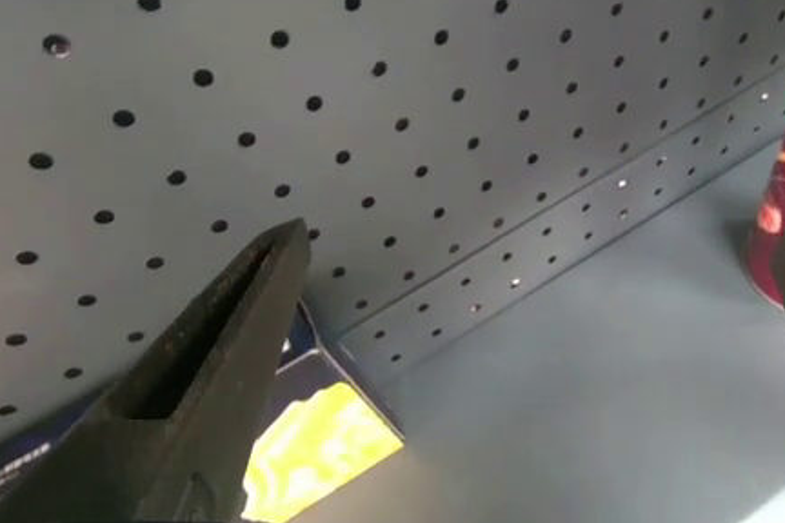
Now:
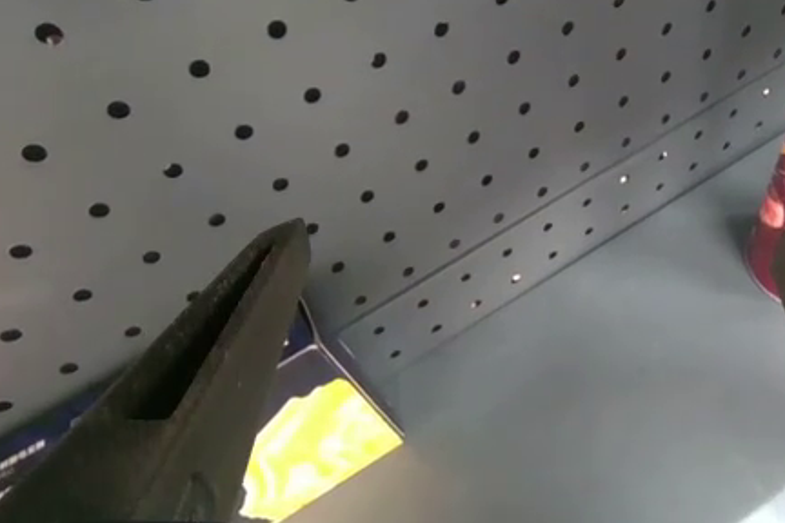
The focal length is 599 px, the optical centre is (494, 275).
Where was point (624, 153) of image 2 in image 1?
[622, 158]
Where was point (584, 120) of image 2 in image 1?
[582, 126]
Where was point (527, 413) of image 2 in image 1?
[527, 416]
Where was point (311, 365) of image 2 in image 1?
[312, 370]
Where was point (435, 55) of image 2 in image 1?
[435, 63]
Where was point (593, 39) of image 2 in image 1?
[591, 46]
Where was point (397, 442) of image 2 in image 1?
[397, 445]
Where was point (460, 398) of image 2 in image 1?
[460, 402]
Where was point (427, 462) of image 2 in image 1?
[429, 464]
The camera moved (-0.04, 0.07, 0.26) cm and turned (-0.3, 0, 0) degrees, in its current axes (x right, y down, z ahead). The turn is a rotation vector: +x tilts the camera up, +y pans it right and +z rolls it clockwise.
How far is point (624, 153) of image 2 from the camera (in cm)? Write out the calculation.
Same point in image 1: (622, 158)
Lens distortion: small
Without the rotation = (622, 158) rotated by (0.3, 0, 0) degrees = (622, 155)
Shift in x = 622 - 624 = -2 px, too small to triangulate
Estimated depth: about 30.3 cm
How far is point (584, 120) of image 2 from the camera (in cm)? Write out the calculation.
Same point in image 1: (582, 126)
Lens distortion: small
Without the rotation = (582, 126) rotated by (0.3, 0, 0) degrees = (582, 123)
Shift in y = 123 - 120 = 3 px, too small to triangulate
Estimated depth: about 27.2 cm
